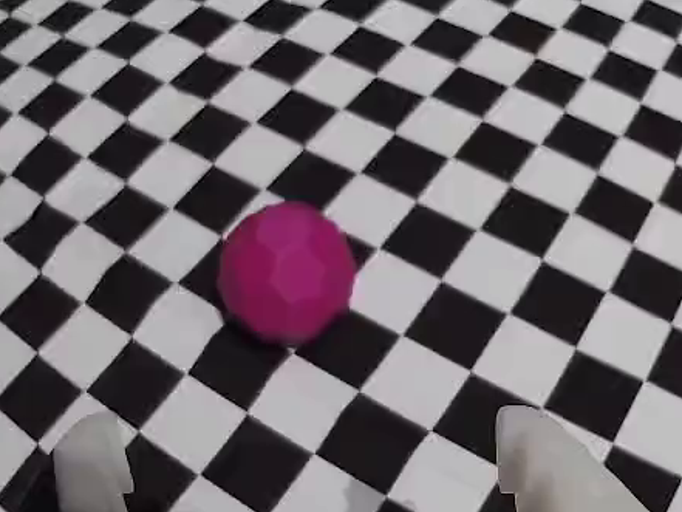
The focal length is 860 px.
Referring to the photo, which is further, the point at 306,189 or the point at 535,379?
the point at 306,189

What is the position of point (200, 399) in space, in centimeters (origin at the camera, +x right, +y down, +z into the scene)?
(-3.6, 3.6, 21.0)

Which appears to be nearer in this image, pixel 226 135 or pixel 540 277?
pixel 540 277

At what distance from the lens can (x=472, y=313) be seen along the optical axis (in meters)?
0.221

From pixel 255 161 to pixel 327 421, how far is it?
0.090 metres

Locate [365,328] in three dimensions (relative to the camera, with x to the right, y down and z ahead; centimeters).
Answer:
(0.6, 1.9, 22.0)

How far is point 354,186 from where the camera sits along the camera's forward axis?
0.818ft

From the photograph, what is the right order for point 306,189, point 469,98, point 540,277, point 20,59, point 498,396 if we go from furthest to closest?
point 20,59 > point 469,98 > point 306,189 > point 540,277 > point 498,396

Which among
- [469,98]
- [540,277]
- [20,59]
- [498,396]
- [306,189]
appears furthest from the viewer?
[20,59]

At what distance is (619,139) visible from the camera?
0.257 metres

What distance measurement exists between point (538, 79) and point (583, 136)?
0.097ft

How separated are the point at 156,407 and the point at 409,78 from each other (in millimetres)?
138

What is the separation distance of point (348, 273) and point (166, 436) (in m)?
0.061

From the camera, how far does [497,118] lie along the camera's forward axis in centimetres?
26.5

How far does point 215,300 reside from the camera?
22.7 cm

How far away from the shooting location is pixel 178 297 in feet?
0.749

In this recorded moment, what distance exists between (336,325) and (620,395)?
2.97 inches

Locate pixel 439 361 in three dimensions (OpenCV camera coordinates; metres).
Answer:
(0.025, 0.026, 0.213)

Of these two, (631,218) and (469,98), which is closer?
(631,218)

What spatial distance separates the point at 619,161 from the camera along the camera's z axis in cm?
25.2

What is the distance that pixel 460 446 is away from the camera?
19.8 centimetres

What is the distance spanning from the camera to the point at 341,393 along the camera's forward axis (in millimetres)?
209

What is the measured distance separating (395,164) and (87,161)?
0.100 m
